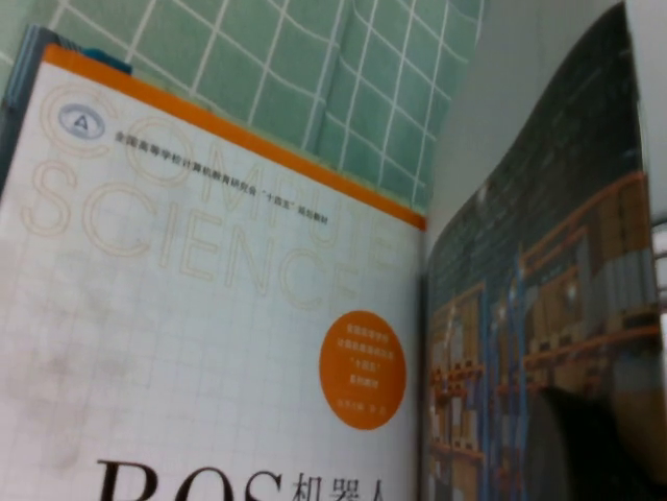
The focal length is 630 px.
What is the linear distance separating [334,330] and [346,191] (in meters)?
0.062

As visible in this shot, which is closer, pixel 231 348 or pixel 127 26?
pixel 231 348

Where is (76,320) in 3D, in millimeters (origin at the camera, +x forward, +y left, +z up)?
(195, 76, -19)

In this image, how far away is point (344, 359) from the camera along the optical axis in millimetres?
263

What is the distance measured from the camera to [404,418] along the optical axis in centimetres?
28.1

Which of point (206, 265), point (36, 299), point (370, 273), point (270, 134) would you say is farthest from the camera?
point (270, 134)

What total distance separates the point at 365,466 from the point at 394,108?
319 mm

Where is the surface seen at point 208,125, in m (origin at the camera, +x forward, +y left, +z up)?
(0.240, 0.044, 0.050)

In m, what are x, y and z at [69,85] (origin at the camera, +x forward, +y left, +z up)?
(0.208, 0.084, 0.057)

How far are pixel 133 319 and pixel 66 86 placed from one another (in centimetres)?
7.9

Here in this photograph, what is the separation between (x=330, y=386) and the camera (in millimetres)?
257

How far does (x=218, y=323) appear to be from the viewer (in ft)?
0.755

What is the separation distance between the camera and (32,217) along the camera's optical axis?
0.192 m

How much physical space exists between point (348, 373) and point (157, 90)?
0.440ft

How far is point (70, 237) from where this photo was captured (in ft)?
0.651

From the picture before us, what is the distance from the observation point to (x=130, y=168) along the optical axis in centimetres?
21.6

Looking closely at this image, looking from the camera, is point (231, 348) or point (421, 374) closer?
point (231, 348)

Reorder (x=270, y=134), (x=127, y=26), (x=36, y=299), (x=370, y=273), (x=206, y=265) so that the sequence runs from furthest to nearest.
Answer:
(x=270, y=134), (x=127, y=26), (x=370, y=273), (x=206, y=265), (x=36, y=299)

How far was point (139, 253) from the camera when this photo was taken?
21.3 cm

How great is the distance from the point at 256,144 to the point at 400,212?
83 mm

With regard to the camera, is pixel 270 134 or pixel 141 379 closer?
pixel 141 379

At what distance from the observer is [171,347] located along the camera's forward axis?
0.705 feet

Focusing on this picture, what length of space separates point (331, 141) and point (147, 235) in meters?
0.247
